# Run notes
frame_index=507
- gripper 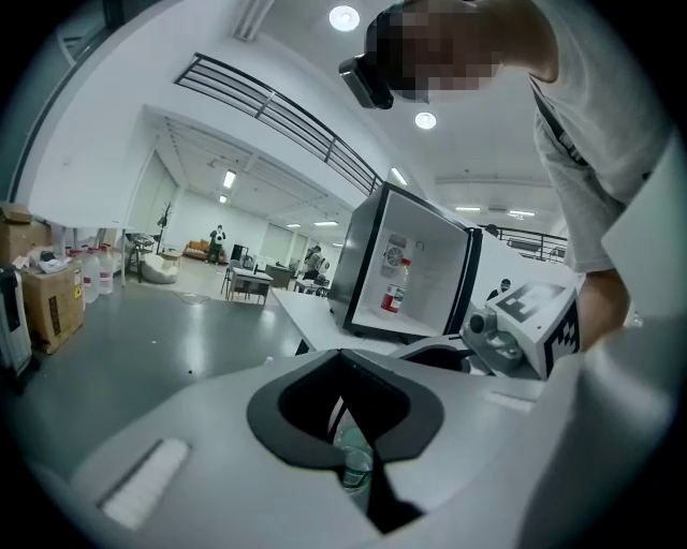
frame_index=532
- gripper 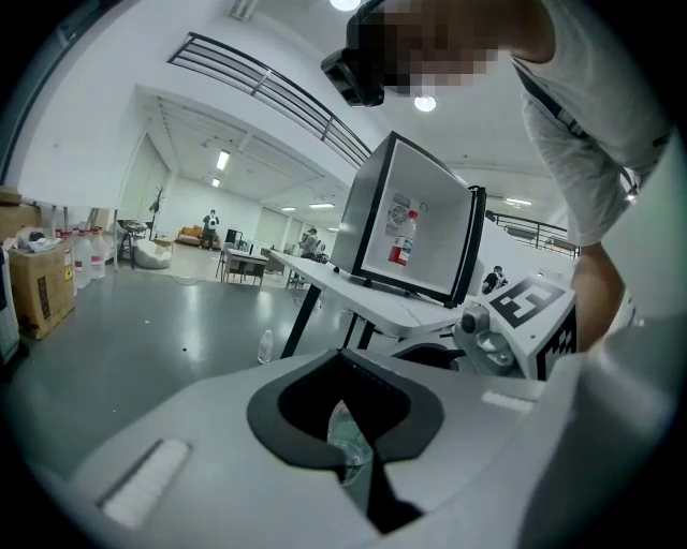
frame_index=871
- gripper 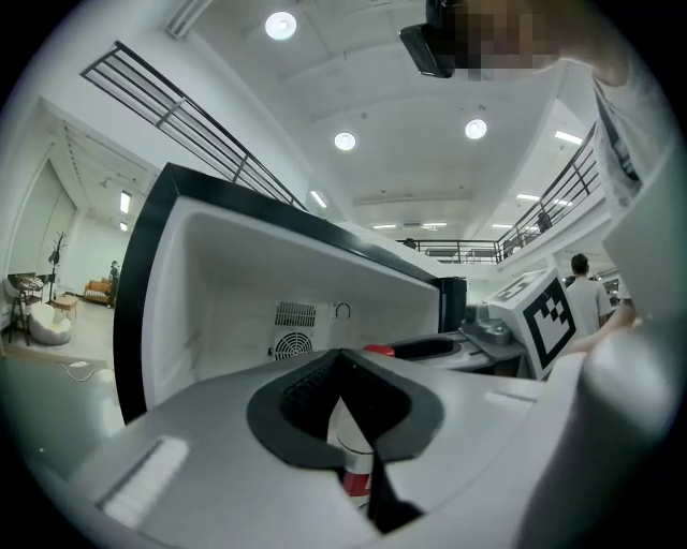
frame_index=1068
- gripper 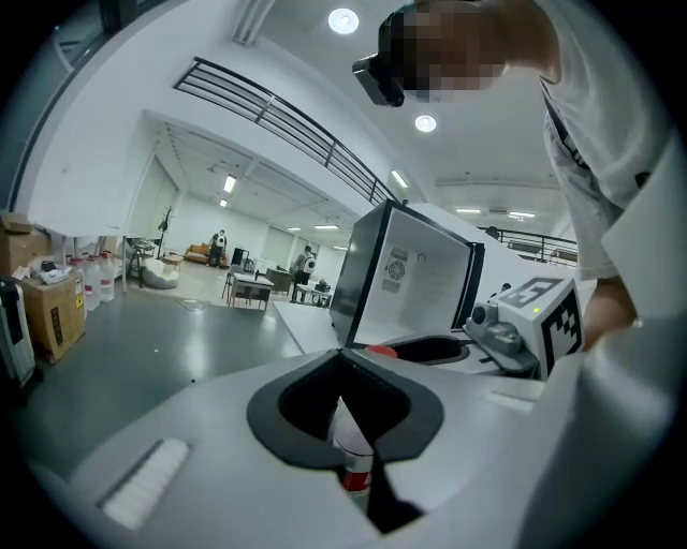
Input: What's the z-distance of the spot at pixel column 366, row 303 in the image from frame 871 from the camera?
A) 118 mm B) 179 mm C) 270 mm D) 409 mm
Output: D
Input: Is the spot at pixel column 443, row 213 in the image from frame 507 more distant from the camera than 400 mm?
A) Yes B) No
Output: A
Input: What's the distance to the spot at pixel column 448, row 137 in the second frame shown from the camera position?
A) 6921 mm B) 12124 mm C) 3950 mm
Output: C
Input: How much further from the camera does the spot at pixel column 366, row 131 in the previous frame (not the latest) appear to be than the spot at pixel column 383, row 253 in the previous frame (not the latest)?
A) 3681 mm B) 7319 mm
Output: A
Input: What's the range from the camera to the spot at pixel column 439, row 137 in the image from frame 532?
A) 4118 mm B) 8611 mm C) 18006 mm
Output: A
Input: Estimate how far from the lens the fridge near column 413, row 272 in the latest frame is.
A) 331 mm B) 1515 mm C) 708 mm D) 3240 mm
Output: C
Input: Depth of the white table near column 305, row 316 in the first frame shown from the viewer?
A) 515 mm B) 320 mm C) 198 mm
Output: A
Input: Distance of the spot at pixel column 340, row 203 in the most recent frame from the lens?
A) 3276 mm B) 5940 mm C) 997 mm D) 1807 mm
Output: A
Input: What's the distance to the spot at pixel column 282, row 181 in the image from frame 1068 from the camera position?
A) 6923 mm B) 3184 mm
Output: B
